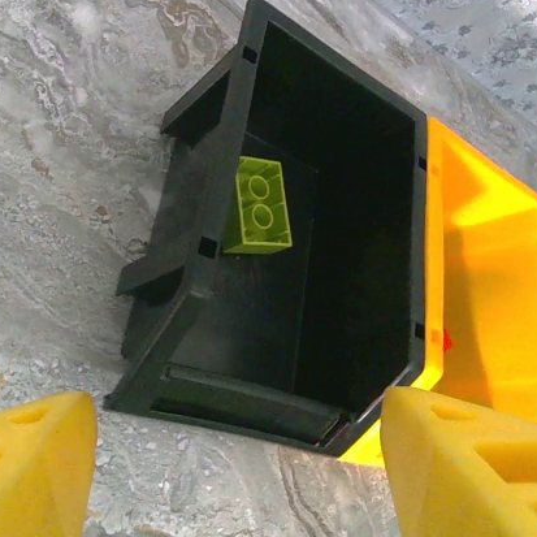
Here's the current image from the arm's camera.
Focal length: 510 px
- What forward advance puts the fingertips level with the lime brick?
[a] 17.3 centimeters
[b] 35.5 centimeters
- [a] 17.3 centimeters
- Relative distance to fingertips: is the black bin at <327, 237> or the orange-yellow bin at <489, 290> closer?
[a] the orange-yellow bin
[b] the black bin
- [b] the black bin
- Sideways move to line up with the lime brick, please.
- right by 1.1 centimeters
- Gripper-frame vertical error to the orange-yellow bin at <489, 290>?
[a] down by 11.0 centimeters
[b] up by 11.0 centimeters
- [a] down by 11.0 centimeters
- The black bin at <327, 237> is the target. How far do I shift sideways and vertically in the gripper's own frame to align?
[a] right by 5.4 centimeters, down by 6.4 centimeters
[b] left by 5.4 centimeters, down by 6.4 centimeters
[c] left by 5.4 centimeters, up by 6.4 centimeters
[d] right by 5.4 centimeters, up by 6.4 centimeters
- [a] right by 5.4 centimeters, down by 6.4 centimeters
